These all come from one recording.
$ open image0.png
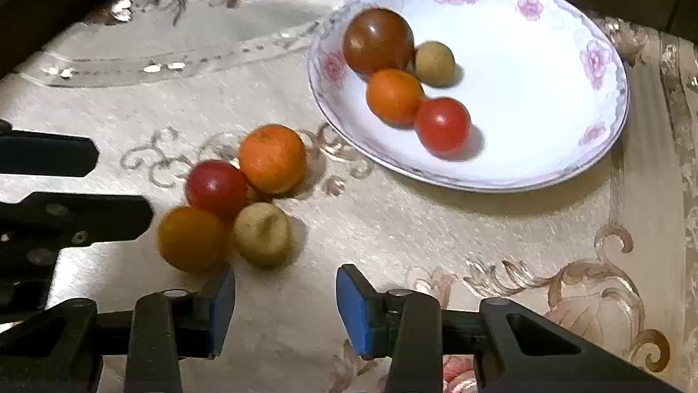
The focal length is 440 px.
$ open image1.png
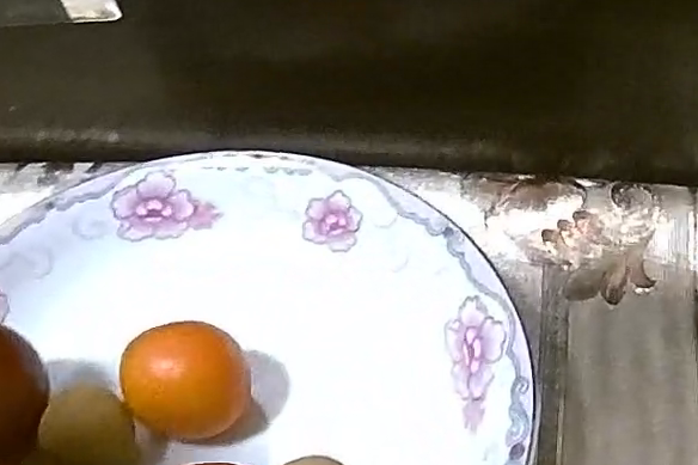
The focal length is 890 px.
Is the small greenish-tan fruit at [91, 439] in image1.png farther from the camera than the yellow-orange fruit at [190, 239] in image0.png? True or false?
True.

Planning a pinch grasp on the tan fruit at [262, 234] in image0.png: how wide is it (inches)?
~1.1 in.

